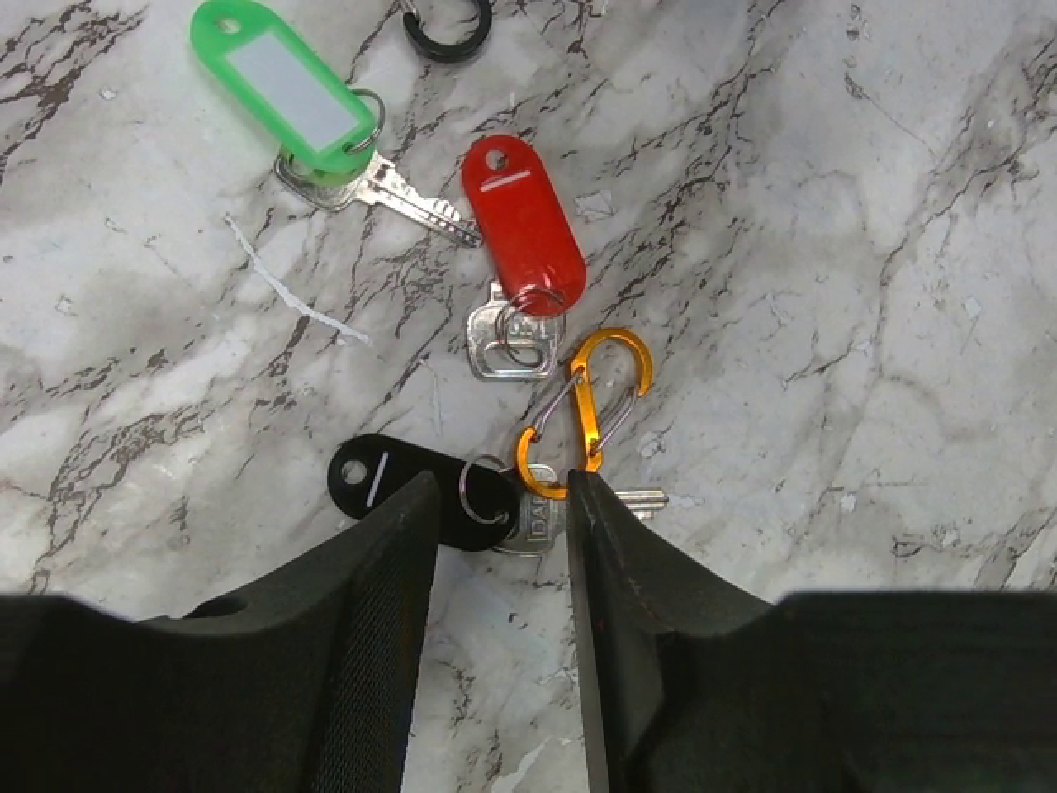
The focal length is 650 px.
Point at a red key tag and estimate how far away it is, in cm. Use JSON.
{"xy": [540, 268], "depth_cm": 16.8}
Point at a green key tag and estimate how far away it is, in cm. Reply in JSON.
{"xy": [284, 83], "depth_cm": 14.9}
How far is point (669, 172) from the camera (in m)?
0.185
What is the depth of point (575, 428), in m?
0.178
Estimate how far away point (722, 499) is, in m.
0.193
